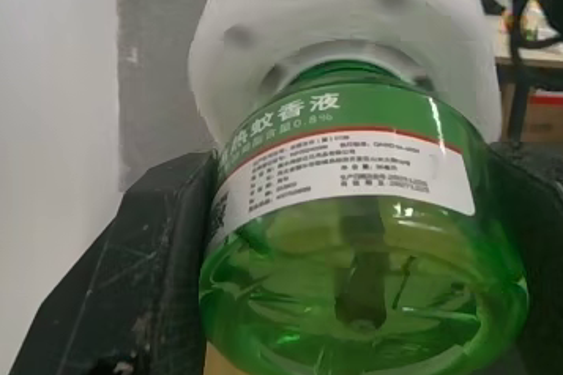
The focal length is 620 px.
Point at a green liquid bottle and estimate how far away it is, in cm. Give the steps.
Location: (319, 270)
Endpoints: (212, 229), (502, 229)
Apparent size = 502 - 212 = 290 px
True size ~ 3.5 cm
Depth = focal length * true size / apparent size = 620 * 3.5 / 290 = 7.5 cm
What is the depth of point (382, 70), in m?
0.11
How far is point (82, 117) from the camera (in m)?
0.53
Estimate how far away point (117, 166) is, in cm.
65.7
